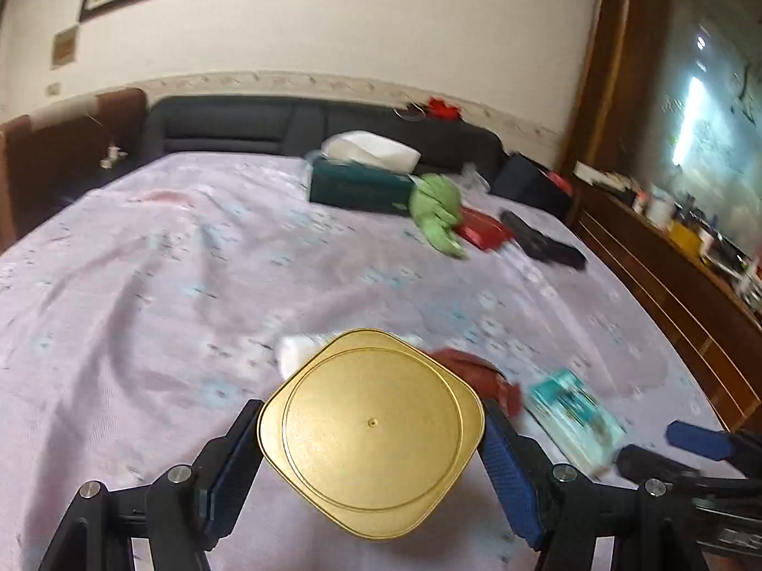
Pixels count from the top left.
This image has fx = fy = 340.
1. How much is the width of the green cloth seen at 436,201?
About 6.4 cm across.
2. Identify whichever of the lilac flowered cloth seen at 119,338 and the green cloth seen at 436,201 lies farther from the camera.
The green cloth is deeper.
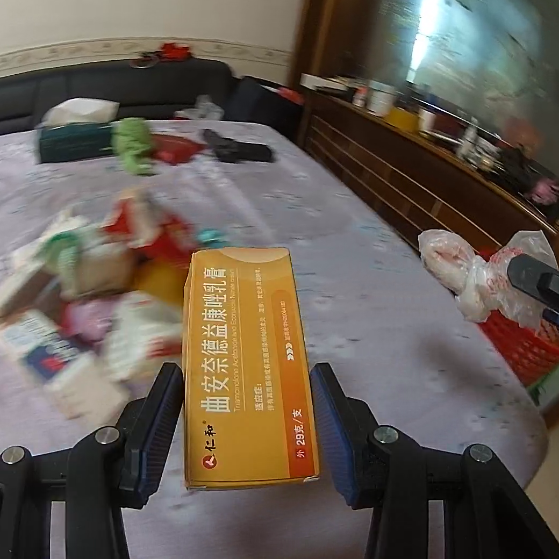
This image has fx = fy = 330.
3. How much is the width of the orange box?
About 4.6 cm across.
